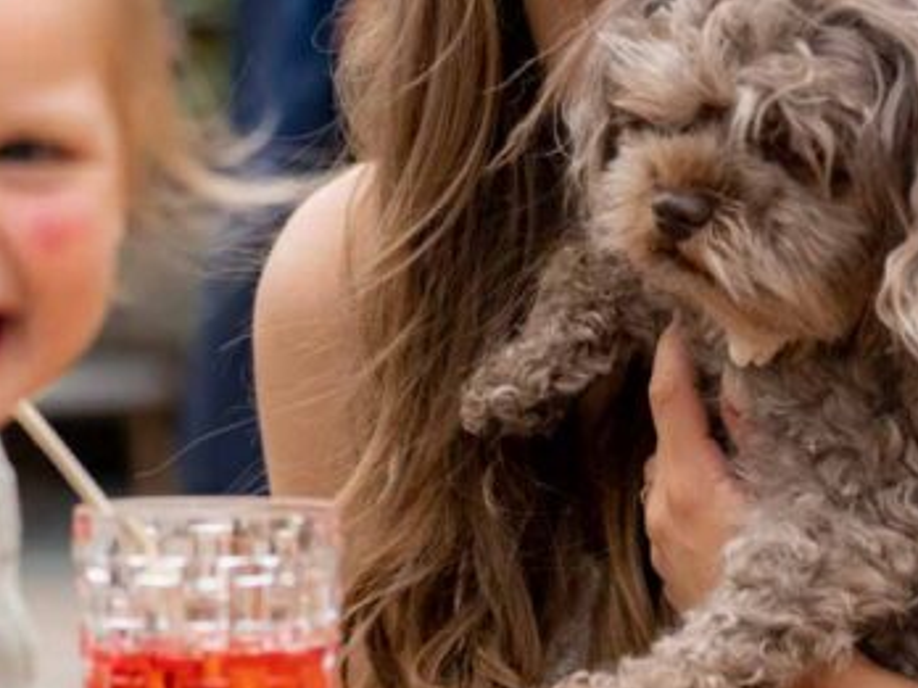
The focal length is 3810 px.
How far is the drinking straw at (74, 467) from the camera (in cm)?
211.3
